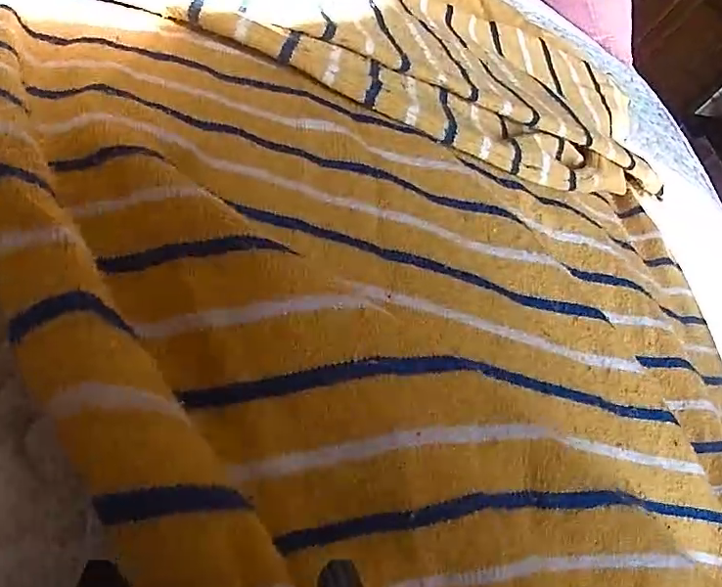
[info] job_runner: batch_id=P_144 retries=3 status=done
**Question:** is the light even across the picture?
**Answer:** no, it's very bright and washed out near the top and right edge, and darker toward the lower left.

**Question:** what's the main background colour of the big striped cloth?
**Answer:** it's a mustard yellow.

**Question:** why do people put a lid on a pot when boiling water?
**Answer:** it keeps the heat in so the water boils faster.

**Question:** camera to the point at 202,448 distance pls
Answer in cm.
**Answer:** 11.6 cm.

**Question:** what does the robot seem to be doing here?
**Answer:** probably folding or straightening a cloth

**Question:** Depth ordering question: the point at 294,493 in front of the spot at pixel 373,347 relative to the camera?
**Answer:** Yep.

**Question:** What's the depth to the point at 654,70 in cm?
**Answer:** 235.5 cm.

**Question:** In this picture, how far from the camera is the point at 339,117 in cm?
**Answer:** 25.7 cm.

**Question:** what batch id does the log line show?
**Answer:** P_144

